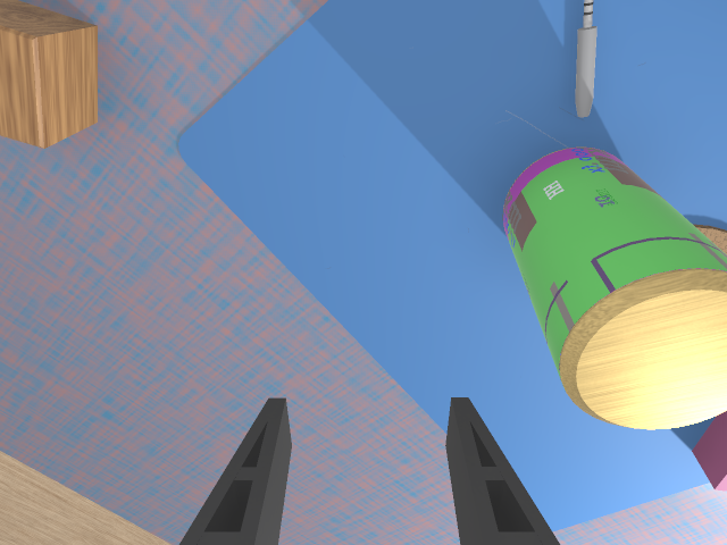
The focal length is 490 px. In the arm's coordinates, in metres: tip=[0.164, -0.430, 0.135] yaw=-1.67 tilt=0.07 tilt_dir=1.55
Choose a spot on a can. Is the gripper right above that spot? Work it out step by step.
Can: pixel (620, 291)
Where the gripper would land: (388, 178)
Offset right in the image ~ 0.072 m
Offset up in the image ~ 0.011 m (measured parallel to the ground, though from here the point appears below the landing spot)
Image right, in the arm's axes = (cos(yaw), sin(yaw)) = (cos(-1.67), sin(-1.67)) = (-0.099, -0.995)
Image up, in the arm's axes = (-sin(yaw), cos(yaw)) = (0.995, -0.099)
Move = offset right * image right + offset up * image up = 0.072 * (-0.099, -0.995) + 0.011 * (0.995, -0.099) = (0.004, -0.073) m
New position = tip + move = (0.164, -0.430) + (0.004, -0.073) = (0.168, -0.503) m
Distance to move = sqrt(0.004**2 + (-0.073)**2) = 0.073 m
Lined up (within 0.02 m)? 0.073 >= 0.02, so no
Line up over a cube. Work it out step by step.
Cube: pixel (46, 74)
Where the gripper would land: (388, 178)
Offset right in the image ~ -0.140 m
Offset up in the image ~ 0.057 m
Image right, in the arm's axes = (cos(yaw), sin(yaw)) = (cos(-1.67), sin(-1.67)) = (-0.099, -0.995)
Image up, in the arm's axes = (-sin(yaw), cos(yaw)) = (0.995, -0.099)
Move = offset right * image right + offset up * image up = -0.140 * (-0.099, -0.995) + 0.057 * (0.995, -0.099) = (0.071, 0.134) m
New position = tip + move = (0.164, -0.430) + (0.071, 0.134) = (0.235, -0.296) m
Distance to move = sqrt(0.071**2 + 0.134**2) = 0.152 m
Lined up before moving (within 0.02 m)? 0.152 >= 0.02, so no
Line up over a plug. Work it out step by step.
Plug: pixel (585, 63)
Where the gripper would land: (388, 178)
Offset right in the image ~ 0.086 m
Offset up in the image ~ 0.058 m
Image right, in the arm's axes = (cos(yaw), sin(yaw)) = (cos(-1.67), sin(-1.67)) = (-0.099, -0.995)
Image up, in the arm's axes = (-sin(yaw), cos(yaw)) = (0.995, -0.099)
Move = offset right * image right + offset up * image up = 0.086 * (-0.099, -0.995) + 0.058 * (0.995, -0.099) = (0.049, -0.091) m
New position = tip + move = (0.164, -0.430) + (0.049, -0.091) = (0.213, -0.521) m
Distance to move = sqrt(0.049**2 + (-0.091)**2) = 0.103 m
Lined up before moving (within 0.02 m)? 0.103 >= 0.02, so no
